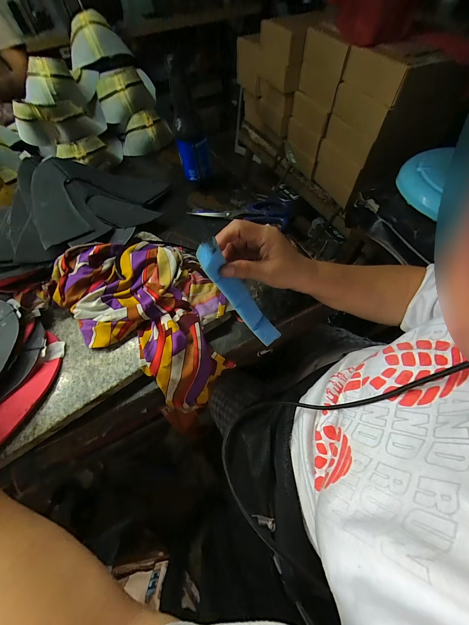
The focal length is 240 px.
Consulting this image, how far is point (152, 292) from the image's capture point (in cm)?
32.3

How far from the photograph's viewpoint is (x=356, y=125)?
2.464 feet

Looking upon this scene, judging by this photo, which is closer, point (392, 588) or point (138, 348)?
point (392, 588)

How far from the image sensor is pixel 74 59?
1.955 ft

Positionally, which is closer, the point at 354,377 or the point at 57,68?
the point at 354,377

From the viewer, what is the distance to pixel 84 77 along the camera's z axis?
1.960ft

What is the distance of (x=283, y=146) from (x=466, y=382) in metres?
1.033

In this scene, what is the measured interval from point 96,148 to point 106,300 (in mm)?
409

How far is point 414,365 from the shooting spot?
8.96 inches

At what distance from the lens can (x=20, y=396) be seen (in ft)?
0.896

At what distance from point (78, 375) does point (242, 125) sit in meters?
1.393

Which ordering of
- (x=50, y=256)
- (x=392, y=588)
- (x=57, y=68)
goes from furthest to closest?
(x=57, y=68) > (x=50, y=256) > (x=392, y=588)

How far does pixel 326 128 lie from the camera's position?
0.737 metres

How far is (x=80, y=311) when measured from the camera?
30.9 centimetres

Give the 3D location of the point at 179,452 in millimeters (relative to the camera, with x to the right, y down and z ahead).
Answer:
(-198, 507, 861)

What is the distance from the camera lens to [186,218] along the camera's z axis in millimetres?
467

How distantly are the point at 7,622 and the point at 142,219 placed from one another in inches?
18.01

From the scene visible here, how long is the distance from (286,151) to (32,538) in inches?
46.09

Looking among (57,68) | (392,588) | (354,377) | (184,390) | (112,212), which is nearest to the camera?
(392,588)

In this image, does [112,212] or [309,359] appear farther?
[309,359]

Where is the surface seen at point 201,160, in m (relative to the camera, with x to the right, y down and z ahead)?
(-0.063, -0.291, 0.457)

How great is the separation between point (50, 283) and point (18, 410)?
162 millimetres

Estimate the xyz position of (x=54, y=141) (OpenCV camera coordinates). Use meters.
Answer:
(-0.388, -0.368, 0.513)
